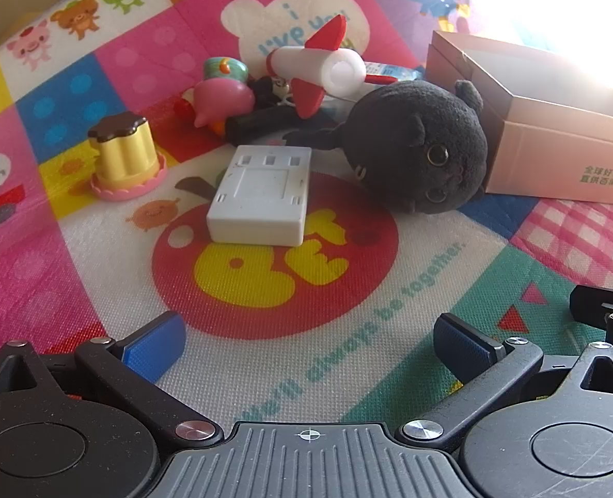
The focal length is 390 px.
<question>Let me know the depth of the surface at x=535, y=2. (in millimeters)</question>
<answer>445</answer>
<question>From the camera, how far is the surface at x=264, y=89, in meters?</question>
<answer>0.300</answer>
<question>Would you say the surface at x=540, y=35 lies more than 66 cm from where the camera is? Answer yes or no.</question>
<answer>No</answer>
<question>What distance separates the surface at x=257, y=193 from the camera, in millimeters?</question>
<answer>202</answer>
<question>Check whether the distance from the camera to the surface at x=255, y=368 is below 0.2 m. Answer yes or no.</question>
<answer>Yes</answer>
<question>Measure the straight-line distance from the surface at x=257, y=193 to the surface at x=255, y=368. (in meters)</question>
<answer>0.096</answer>
